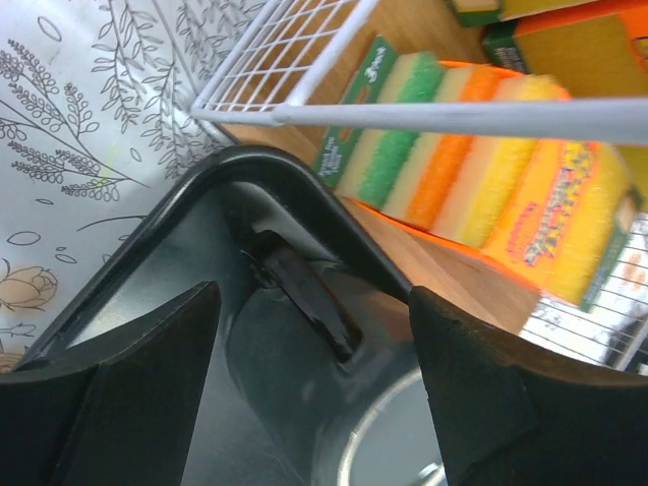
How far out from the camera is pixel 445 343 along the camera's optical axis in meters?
0.110

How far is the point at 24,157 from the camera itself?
0.136m

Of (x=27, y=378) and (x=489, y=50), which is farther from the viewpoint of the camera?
(x=489, y=50)

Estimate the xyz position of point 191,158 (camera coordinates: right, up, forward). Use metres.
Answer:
(-0.055, 0.036, 0.166)

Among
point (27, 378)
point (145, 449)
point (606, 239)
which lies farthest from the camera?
point (606, 239)

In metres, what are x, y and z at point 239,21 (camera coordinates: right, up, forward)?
(-0.034, 0.090, 0.160)

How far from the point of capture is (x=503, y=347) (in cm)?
8.8

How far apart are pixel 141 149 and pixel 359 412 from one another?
0.127m

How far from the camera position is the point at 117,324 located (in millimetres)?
167

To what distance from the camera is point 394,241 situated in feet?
0.722

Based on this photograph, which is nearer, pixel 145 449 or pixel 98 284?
pixel 145 449

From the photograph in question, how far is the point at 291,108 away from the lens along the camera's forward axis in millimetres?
88

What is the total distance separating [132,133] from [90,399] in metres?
0.115

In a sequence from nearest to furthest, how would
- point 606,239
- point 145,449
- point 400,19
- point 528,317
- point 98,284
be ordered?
point 145,449 → point 98,284 → point 400,19 → point 606,239 → point 528,317

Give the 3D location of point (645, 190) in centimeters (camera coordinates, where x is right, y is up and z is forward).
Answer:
(20.6, 3.4, 25.7)

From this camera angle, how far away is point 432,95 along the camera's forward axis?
17.4 centimetres

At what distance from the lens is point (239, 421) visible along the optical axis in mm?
215

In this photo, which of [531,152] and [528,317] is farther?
[528,317]

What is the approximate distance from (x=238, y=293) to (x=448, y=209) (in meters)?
0.104

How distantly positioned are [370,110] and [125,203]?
0.411 feet

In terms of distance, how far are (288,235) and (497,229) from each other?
0.314 feet

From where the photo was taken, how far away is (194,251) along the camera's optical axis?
17.6cm

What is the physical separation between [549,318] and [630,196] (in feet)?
0.648
